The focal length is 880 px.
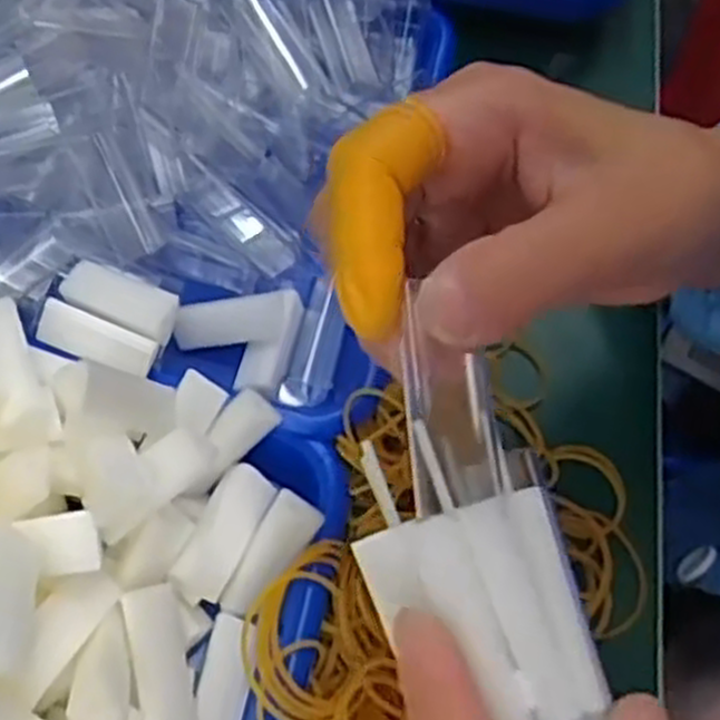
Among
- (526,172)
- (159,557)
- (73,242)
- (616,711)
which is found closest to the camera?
(616,711)

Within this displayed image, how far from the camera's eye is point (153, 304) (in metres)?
0.33

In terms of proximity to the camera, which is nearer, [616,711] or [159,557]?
[616,711]

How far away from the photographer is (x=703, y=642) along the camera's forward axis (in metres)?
0.48

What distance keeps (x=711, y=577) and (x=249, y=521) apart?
191 mm

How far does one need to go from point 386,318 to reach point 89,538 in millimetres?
133

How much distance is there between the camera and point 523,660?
19.9cm

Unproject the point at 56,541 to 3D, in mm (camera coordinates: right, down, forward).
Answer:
(-95, 56, 274)

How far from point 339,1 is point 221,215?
4.63 inches

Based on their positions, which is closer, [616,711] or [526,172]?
[616,711]

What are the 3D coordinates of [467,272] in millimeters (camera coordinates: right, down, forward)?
(23, -20, 200)

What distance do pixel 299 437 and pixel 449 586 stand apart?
150mm

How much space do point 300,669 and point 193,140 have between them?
209 millimetres

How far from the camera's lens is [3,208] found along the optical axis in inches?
13.54

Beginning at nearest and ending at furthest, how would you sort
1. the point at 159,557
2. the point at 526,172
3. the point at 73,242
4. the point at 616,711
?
the point at 616,711
the point at 526,172
the point at 159,557
the point at 73,242

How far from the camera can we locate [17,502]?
0.894ft

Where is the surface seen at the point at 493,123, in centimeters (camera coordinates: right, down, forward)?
(3.1, -5.8, 21.5)

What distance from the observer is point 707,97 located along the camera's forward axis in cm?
132.5

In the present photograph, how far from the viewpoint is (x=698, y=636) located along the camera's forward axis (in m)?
0.48

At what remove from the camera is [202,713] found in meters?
0.30

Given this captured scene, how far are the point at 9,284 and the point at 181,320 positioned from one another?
0.07 meters

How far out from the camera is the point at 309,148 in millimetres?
388
